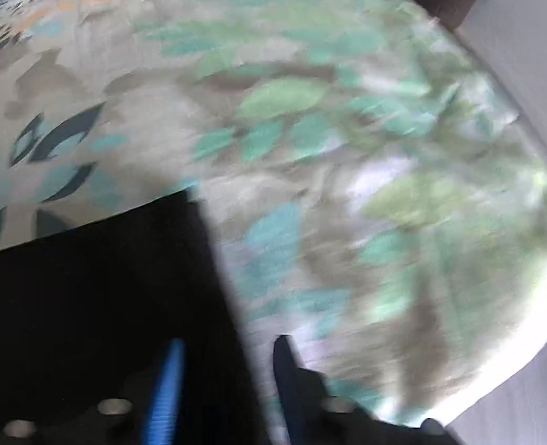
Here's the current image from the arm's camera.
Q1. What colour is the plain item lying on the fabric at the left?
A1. Black

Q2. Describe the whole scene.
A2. A pale fabric printed with green and teal leaves fills most of the view, and it looks wrinkled and slightly blurred. A plain black item lies on it at the left, and dark gripper parts show along the bottom edge. A plain greyish area is visible at the right.

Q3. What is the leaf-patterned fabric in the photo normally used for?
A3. Fabric like this is normally used as bedding or as a soft cover.

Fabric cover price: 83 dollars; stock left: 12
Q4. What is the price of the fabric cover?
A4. The fabric cover's price is 83 dollars.

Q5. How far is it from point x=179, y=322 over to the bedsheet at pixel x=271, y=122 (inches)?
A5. Looks like 4.9 inches.

